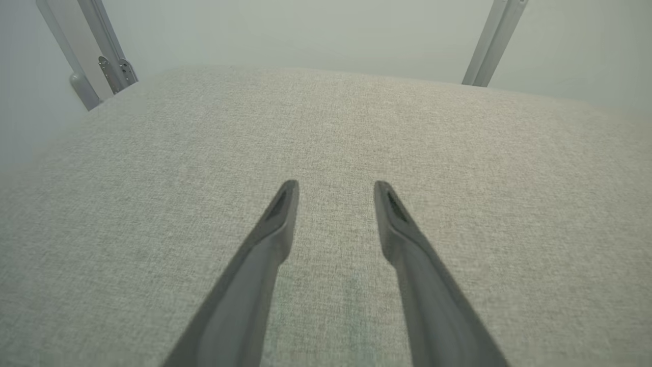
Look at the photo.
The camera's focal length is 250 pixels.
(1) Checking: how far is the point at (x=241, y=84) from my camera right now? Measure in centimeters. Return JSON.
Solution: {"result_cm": 32.1}
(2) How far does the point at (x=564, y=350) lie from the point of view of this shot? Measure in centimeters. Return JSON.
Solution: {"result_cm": 12.2}
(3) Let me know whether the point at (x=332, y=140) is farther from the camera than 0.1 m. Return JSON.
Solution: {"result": true}
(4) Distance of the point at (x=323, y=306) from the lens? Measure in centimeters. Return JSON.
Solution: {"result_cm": 13.4}
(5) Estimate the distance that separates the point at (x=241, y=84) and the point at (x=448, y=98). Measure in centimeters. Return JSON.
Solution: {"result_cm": 26.7}
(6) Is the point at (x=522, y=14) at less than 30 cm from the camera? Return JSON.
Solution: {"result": false}
